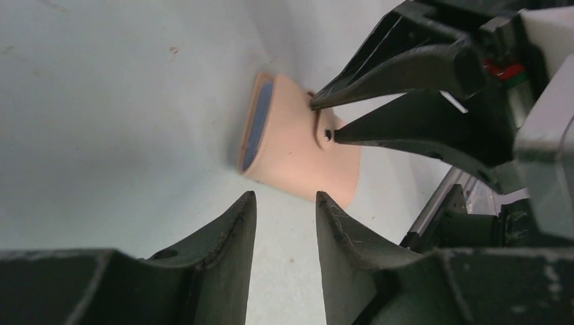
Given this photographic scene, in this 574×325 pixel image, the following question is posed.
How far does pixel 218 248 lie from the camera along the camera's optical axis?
0.254ft

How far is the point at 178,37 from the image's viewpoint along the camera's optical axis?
0.556 feet

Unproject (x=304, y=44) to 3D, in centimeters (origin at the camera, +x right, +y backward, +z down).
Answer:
(1.4, -24.6, -10.1)

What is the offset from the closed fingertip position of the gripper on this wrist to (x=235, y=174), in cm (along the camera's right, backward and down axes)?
(-3.3, -3.9, -1.1)

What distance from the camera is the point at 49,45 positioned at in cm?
12.7

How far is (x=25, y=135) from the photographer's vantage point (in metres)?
0.120

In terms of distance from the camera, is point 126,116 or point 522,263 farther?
point 126,116

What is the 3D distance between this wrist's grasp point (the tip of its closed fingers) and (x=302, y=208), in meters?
0.083

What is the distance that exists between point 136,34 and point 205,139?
0.066 metres

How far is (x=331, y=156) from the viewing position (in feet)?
0.725

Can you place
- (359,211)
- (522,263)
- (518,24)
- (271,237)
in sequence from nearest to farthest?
(522,263) → (518,24) → (271,237) → (359,211)

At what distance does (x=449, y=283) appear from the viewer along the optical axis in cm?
3.2

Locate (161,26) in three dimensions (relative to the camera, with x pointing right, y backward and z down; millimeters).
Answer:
(-72, -163, -78)

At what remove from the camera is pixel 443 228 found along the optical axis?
1.291 ft

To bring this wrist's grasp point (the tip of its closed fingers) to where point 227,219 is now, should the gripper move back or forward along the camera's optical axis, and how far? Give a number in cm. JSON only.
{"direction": "back", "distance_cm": 4.5}

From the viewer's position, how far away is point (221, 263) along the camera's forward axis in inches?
2.76

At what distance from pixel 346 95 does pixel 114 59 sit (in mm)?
128

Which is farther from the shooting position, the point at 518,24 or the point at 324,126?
the point at 324,126

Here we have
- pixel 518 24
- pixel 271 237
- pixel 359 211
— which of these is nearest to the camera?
pixel 518 24

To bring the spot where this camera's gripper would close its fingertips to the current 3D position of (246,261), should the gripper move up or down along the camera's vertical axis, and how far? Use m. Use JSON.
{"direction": "down", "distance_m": 0.019}

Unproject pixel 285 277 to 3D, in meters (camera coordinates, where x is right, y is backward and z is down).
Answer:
(-0.002, -0.212, 0.083)

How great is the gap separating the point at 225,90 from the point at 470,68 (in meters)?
0.136

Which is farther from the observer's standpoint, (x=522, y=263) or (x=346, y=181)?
(x=346, y=181)

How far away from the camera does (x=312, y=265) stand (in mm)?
233

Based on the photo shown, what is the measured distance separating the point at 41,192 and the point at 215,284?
10.6 centimetres

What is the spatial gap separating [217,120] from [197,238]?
10.9cm
